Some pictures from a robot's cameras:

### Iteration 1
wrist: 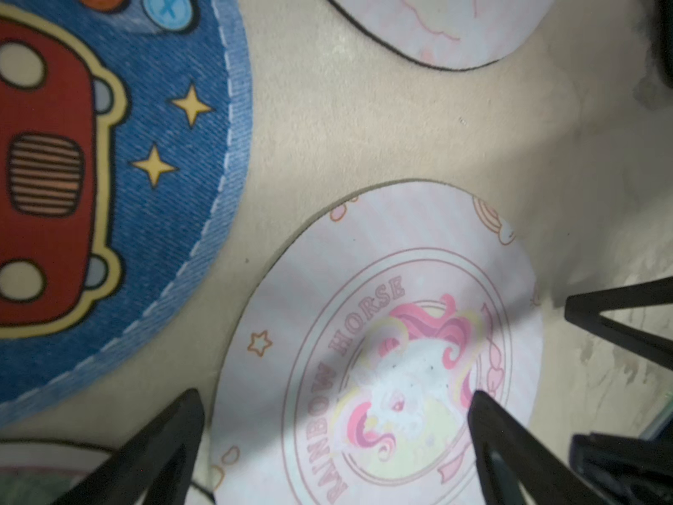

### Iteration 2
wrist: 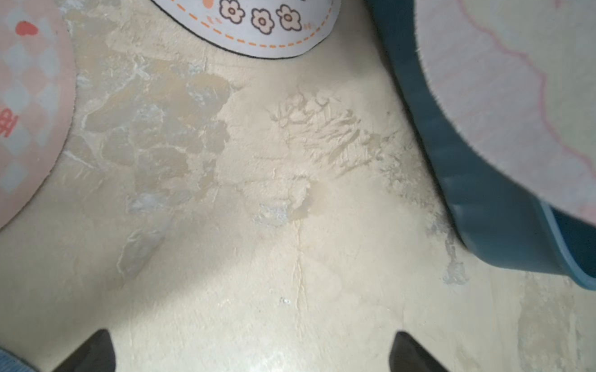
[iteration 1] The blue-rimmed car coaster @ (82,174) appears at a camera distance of 7.8 centimetres.
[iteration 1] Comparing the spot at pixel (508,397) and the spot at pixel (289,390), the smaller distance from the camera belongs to the spot at pixel (289,390).
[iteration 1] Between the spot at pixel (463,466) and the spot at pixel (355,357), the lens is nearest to the spot at pixel (355,357).
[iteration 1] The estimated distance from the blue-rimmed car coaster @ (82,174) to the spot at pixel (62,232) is 1.6 centimetres.
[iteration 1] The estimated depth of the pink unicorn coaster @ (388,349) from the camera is 12.4 centimetres.
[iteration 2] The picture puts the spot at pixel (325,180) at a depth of 20.4 centimetres.
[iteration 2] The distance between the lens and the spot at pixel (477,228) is 24.7 centimetres.
